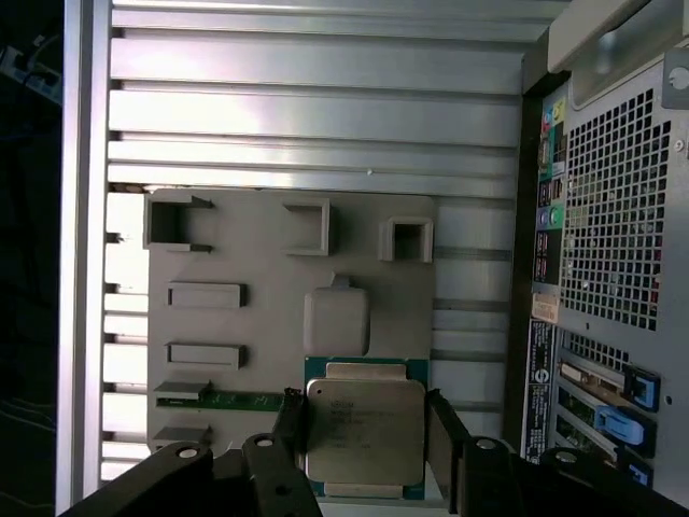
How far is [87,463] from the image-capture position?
1.118ft

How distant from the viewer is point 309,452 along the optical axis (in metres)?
0.153

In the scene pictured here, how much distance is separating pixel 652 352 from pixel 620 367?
0.031m

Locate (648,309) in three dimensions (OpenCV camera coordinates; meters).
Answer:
(0.138, 0.019, 0.190)

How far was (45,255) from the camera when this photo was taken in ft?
3.808

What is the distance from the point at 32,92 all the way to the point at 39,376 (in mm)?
785

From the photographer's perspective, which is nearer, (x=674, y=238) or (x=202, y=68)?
(x=674, y=238)

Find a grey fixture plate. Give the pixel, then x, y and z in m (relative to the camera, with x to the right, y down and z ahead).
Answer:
(259, 324), at (-0.063, 0.044, 0.326)

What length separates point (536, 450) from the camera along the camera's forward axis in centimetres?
31.4

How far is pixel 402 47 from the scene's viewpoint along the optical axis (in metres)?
0.322

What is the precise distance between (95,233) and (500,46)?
344 millimetres

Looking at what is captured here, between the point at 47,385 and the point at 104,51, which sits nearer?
the point at 104,51

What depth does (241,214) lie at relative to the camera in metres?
0.324

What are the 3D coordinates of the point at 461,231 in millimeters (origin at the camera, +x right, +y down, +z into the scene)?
(91, -27, 326)

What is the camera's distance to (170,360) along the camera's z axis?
12.55 inches

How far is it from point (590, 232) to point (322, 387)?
18.6cm

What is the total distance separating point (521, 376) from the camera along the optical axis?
31.3 cm

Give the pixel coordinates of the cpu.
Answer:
(365,432)
